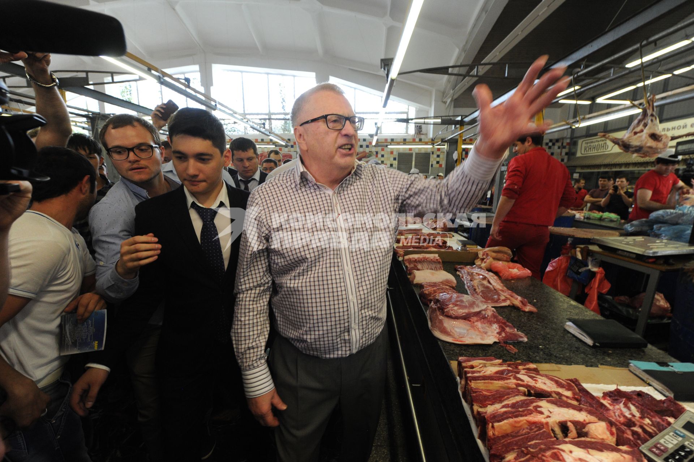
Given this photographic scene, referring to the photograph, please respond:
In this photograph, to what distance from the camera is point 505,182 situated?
3.62 m

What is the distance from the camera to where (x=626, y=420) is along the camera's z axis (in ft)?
3.39

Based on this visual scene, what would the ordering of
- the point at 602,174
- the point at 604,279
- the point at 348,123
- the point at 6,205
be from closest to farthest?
the point at 6,205, the point at 348,123, the point at 604,279, the point at 602,174

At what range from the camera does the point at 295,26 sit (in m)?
12.0

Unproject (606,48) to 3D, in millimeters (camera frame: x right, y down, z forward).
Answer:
(5706, -4004, 6750)

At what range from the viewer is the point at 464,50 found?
829cm

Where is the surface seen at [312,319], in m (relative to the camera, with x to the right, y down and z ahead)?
(-0.17, 0.43, 1.49)

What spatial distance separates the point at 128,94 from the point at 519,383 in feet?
66.2

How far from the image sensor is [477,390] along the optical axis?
1.19 metres

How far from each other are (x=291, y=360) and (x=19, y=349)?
1152 mm

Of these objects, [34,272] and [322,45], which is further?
[322,45]

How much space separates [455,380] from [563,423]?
41 cm

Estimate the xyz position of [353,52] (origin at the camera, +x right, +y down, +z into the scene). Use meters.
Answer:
(0.26, -7.22, 12.39)

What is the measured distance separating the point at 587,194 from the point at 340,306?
10787 mm

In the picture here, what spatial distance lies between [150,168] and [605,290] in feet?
13.2

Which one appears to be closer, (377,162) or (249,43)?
(377,162)

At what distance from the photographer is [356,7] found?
9281 millimetres

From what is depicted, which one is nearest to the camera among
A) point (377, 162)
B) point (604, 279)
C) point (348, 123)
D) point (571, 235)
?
point (348, 123)

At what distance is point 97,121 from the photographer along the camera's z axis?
8195mm

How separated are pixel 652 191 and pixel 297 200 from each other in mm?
5872

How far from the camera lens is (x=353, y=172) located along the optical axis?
1628 mm

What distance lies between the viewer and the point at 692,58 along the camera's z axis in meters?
8.26

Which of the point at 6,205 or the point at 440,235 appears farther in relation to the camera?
the point at 440,235
